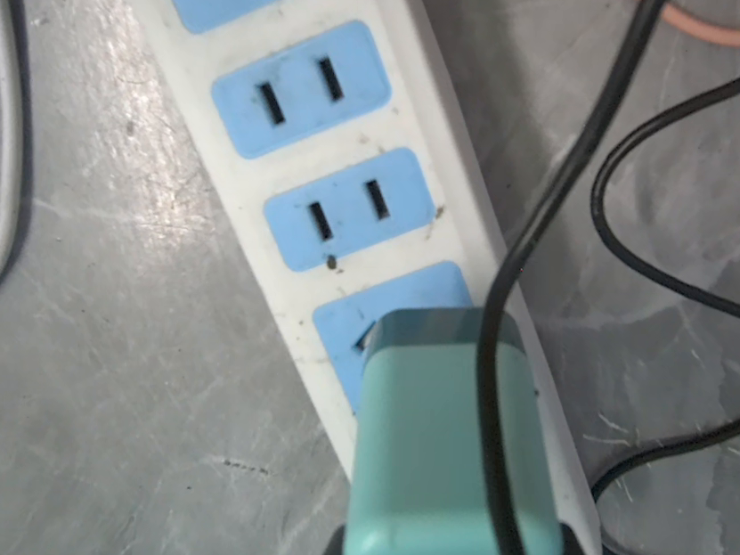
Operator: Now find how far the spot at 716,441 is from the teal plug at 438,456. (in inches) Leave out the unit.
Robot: 4.7
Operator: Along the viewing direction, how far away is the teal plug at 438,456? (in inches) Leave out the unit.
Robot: 3.1
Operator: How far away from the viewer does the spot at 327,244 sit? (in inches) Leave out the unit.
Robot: 5.1
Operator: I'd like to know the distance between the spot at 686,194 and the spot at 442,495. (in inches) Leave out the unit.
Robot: 4.1
